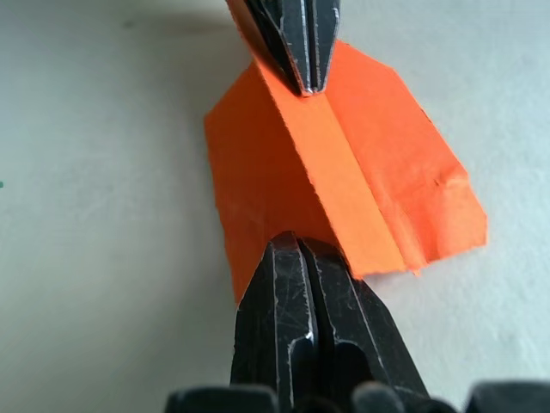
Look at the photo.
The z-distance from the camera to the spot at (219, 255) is 4.3 inches.
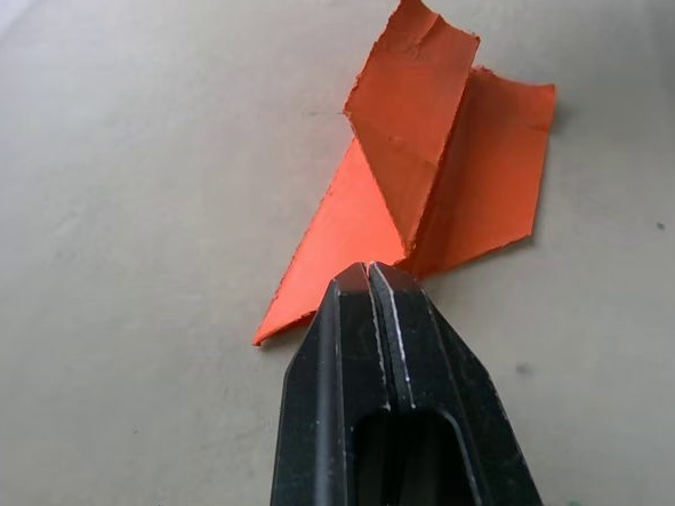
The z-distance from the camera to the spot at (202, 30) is 7.9 inches.
